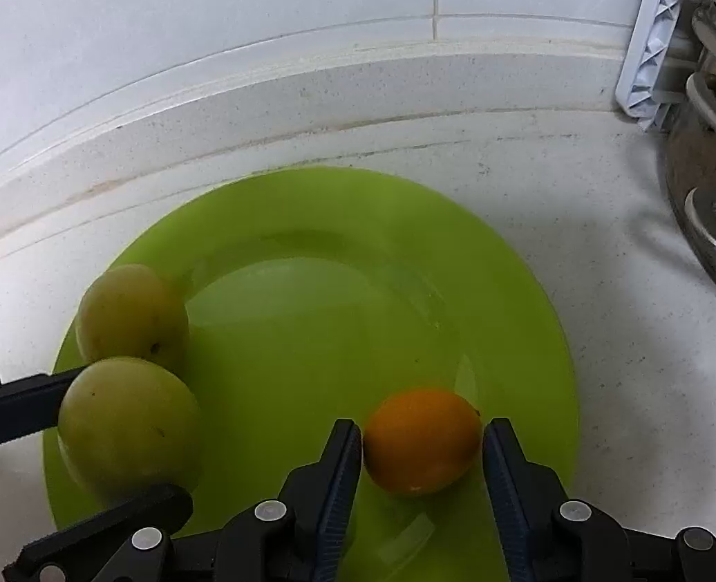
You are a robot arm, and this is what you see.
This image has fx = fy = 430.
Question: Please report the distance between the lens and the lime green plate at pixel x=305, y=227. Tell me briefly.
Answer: Roughly 0.197 m from the viewpoint.

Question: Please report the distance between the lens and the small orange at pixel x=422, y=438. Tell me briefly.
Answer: Roughly 0.114 m from the viewpoint.

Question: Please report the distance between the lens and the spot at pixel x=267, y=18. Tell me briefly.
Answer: Roughly 0.203 m from the viewpoint.

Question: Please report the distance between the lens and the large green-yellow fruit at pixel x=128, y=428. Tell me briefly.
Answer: Roughly 0.099 m from the viewpoint.

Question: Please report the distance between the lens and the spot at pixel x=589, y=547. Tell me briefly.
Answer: Roughly 0.058 m from the viewpoint.

